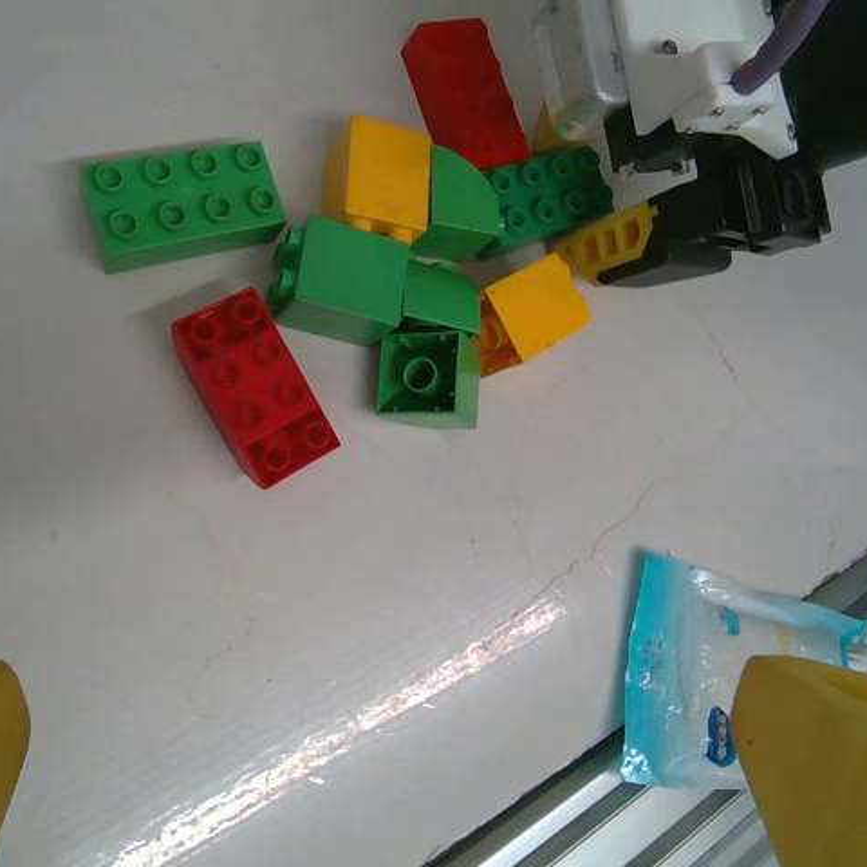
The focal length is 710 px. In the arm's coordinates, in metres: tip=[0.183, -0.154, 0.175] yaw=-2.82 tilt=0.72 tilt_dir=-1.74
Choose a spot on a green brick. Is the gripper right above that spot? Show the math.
Green brick: pixel (186, 203)
Spot straight below the gripper: (197, 613)
Error right in the image: about -0.011 m
Error up in the image: about 0.135 m
Image right, in the arm's axes = (cos(yaw), sin(yaw)) = (cos(-2.82), sin(-2.82)) = (-0.949, -0.316)
Image up, in the arm's axes = (-sin(yaw), cos(yaw)) = (0.316, -0.949)
Move = error right * image right + error up * image up = -0.011 * (-0.949, -0.316) + 0.135 * (0.316, -0.949) = (0.053, -0.125) m
New position = tip + move = (0.183, -0.154) + (0.053, -0.125) = (0.236, -0.279) m
Distance to move = sqrt(0.053^2 + (-0.125)^2) = 0.136 m
Lined up (within 0.02 m)? 0.136 >= 0.02, so no
